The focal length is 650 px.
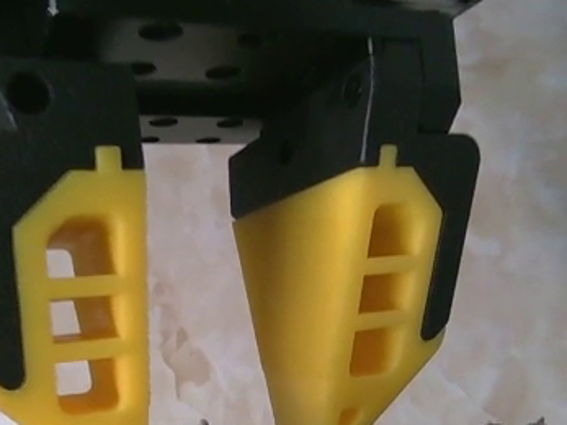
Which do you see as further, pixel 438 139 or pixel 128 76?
pixel 438 139

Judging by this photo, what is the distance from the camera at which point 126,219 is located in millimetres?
94

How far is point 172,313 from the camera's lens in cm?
41.7

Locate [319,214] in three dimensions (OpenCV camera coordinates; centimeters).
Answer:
(0.7, 0.1, 12.5)

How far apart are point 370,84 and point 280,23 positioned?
0.019m

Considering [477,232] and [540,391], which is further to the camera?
[477,232]

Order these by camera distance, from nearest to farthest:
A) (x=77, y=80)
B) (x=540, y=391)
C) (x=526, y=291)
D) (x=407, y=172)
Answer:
(x=77, y=80) → (x=407, y=172) → (x=540, y=391) → (x=526, y=291)

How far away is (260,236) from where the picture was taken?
14.8 centimetres

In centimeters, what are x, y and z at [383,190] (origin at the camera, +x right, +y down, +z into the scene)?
(1.7, -0.4, 11.5)

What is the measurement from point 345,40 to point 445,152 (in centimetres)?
2.7

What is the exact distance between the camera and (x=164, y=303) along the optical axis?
1.377 ft

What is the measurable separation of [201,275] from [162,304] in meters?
0.033

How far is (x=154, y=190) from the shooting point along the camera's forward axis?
45.6 centimetres

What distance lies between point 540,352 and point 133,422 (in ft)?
1.171

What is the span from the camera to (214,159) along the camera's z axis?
465mm

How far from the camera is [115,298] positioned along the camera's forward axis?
97mm

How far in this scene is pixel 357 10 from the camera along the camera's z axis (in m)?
0.109

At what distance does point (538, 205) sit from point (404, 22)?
1.199 feet

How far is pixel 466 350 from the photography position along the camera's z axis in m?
0.406

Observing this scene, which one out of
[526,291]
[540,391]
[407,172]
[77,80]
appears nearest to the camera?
[77,80]

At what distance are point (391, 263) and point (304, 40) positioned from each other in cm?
4.2

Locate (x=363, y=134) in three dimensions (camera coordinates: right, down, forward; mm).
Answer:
(13, -13, 112)

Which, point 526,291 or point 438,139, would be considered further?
point 526,291
